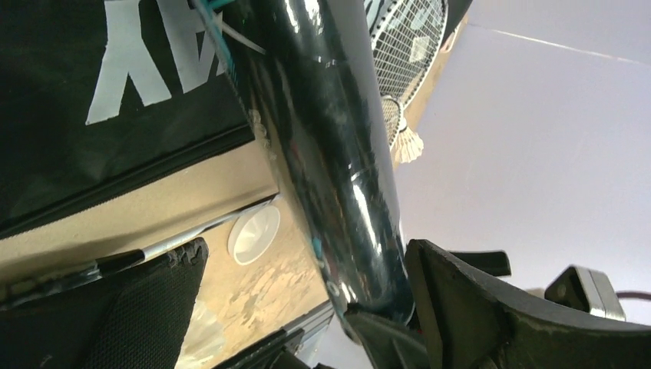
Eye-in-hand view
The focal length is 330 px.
The surface at [177, 98] is how far from the camera? Measure in centimeters. Leave out the unit.
18.6
Compute the depth of the surface at [536, 84] in camera coordinates. Measure in centimeters. Leave out the unit.
71.3
Looking at this photo, what's the depth of the surface at [427, 330]? Measure in centimeters. Leave out the unit.
13.1
Identify whichever of the surface at [156, 121] and the surface at [543, 32] lies farther from the camera.
surface at [543, 32]
Is the surface at [154, 131] further back in the scene than the surface at [425, 161]? True or false?
false
